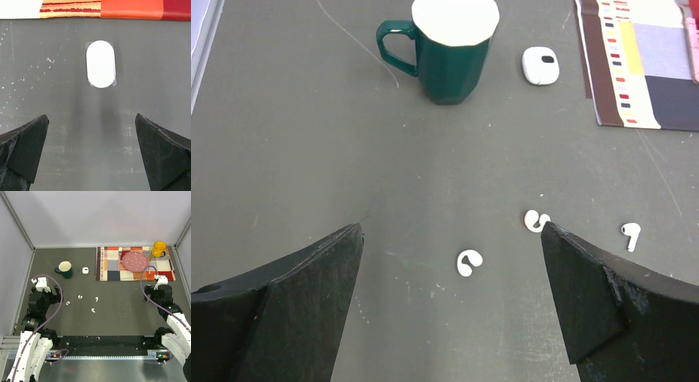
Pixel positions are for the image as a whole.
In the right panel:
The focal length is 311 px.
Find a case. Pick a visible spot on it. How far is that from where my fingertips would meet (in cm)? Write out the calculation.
Where the fingertips would meet: at (450, 231), depth ≈ 14.9 cm
Case: at (540, 65), depth ≈ 39.9 cm
Forward = object depth - fingertip depth = 39.9 - 14.9 = 25.0 cm
Right of the fingertips ≈ 11.7 cm
Down from the fingertips ≈ -18.2 cm
Straight-line distance = sqrt(forward^2 + right^2 + down^2) = sqrt(25.0^2 + 11.7^2 + (-18.2)^2) = 33.1 cm
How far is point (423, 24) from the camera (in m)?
0.285
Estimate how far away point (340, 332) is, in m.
0.123
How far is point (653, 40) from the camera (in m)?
0.462
